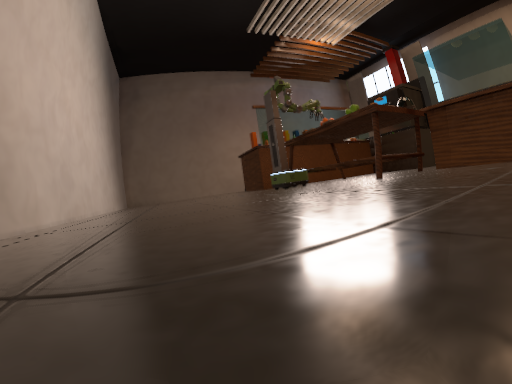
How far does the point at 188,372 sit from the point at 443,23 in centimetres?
872.1

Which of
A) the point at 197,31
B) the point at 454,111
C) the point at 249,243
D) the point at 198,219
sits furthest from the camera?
the point at 197,31

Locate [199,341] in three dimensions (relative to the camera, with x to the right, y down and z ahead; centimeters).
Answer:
(-4.0, 10.6, 15.3)

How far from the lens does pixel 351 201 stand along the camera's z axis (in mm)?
864

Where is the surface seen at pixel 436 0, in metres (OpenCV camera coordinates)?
(4.203, -4.459, 3.494)

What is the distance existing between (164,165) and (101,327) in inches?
290.62

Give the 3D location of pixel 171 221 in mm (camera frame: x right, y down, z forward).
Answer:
(-376, 131, 1064)

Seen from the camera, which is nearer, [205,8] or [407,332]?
[407,332]

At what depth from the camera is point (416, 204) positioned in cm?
55.5

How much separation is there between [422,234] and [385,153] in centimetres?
620.5

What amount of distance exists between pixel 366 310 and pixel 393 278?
6.2cm

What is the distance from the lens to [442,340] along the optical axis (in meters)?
0.10

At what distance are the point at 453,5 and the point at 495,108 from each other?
4.56 metres

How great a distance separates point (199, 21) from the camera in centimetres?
478.1

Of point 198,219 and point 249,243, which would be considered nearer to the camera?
point 249,243

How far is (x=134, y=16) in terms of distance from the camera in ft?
13.11

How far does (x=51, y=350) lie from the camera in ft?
0.39

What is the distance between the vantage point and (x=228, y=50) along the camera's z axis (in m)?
6.39

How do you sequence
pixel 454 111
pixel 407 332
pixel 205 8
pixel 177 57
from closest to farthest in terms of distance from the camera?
pixel 407 332, pixel 454 111, pixel 205 8, pixel 177 57

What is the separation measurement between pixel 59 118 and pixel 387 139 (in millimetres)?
6468

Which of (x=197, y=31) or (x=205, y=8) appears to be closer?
(x=205, y=8)

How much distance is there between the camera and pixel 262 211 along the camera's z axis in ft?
3.22

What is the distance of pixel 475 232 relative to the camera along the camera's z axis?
24.7 centimetres
